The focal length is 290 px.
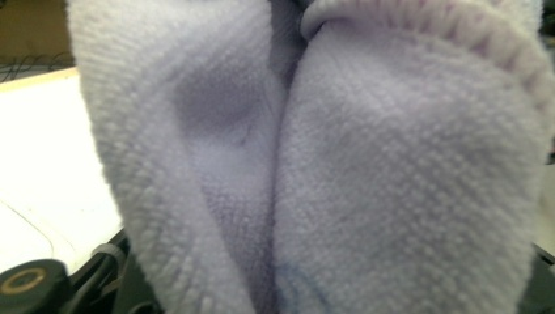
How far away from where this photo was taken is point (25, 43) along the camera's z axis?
5.517 ft

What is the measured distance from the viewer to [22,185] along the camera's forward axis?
19.0 cm

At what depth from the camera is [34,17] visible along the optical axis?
5.300 feet

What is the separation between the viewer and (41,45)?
1708 millimetres

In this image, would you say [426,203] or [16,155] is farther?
[16,155]

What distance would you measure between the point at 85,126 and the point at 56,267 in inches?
9.32

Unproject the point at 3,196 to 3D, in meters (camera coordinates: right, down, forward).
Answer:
(-0.175, 0.025, 0.180)

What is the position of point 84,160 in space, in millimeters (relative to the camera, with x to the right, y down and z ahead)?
(-149, 2, 217)

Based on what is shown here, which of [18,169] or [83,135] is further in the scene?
[83,135]

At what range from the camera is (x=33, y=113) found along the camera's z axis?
0.258 meters

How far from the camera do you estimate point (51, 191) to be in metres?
0.188

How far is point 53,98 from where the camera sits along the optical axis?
0.283m

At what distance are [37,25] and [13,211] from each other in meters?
2.077

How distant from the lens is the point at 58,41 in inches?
67.92

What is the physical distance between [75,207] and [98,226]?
2.5 centimetres

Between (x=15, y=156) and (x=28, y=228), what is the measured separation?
8.0cm

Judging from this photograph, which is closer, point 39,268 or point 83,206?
point 39,268

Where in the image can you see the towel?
[340, 170]
